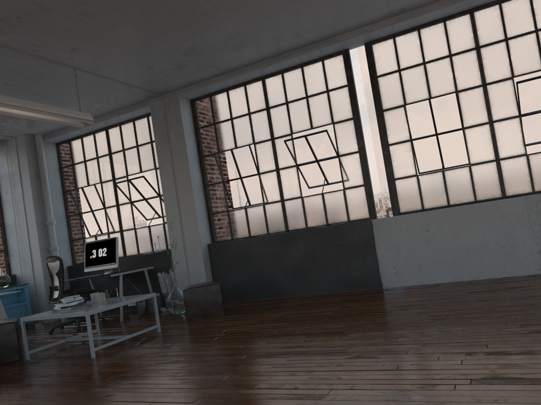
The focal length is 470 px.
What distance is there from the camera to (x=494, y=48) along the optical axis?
5.45 meters

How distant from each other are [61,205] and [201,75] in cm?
387

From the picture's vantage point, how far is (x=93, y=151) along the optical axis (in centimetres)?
826

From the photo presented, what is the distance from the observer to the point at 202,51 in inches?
228

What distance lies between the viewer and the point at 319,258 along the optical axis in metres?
6.33

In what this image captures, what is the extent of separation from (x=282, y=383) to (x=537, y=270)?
3.77m

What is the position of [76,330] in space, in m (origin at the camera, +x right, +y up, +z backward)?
(-2.67, -1.60, -6.47)

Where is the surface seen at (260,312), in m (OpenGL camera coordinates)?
(-0.12, -1.16, -5.59)

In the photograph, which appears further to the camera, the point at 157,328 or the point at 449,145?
the point at 449,145

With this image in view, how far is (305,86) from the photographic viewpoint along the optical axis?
255 inches

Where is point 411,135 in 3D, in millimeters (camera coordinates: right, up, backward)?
(1773, 1002, -5876)

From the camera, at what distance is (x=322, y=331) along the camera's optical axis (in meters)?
4.05

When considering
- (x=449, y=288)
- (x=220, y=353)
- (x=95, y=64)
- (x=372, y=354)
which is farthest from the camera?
(x=95, y=64)

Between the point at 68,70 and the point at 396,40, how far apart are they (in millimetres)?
4085

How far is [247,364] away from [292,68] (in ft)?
14.6

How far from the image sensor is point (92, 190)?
8.15 m

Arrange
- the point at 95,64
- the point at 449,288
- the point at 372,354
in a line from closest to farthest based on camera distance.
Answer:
the point at 372,354
the point at 449,288
the point at 95,64

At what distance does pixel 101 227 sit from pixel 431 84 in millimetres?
5951

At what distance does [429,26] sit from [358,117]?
4.49 ft

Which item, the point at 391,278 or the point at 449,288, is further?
the point at 391,278

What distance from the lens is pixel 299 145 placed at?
6312 millimetres

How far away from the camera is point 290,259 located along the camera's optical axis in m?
6.50

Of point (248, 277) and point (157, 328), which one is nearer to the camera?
point (157, 328)
